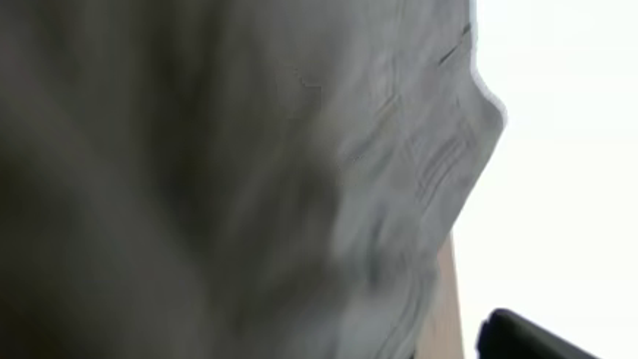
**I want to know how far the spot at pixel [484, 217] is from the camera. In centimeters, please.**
about 35.6 centimeters

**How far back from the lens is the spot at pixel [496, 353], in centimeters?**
about 9.1 centimeters

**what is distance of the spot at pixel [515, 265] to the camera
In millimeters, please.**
about 372 millimeters

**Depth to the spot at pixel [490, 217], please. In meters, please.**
about 0.355 meters

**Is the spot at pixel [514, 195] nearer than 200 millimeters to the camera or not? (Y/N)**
N

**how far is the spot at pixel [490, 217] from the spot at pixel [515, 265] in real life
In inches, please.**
about 1.9 inches

